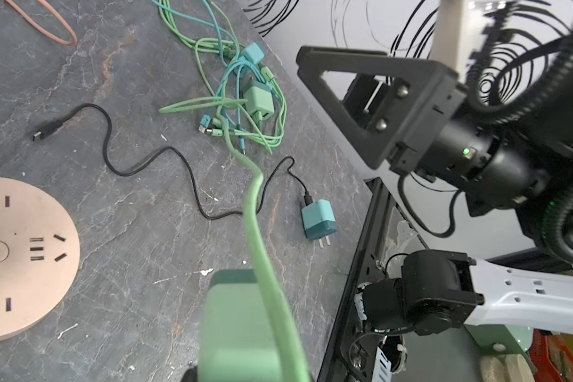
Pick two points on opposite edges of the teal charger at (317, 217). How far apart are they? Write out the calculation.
Physical span ≈ 5.0 cm
Edges: (312, 202), (323, 237)
Span in the image = √((323 - 312)² + (237 - 202)²) = 37 px
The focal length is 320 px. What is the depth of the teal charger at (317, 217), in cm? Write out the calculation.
Depth = focal length · physical span / span in the image = 320 · 5.0 / 37 = 43.2 cm
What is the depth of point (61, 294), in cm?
22.0
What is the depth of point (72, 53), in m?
0.327
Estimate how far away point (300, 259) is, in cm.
43.9
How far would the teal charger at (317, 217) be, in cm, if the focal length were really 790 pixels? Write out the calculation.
Depth = focal length · physical span / span in the image = 790 · 5.0 / 37 = 106.8 cm
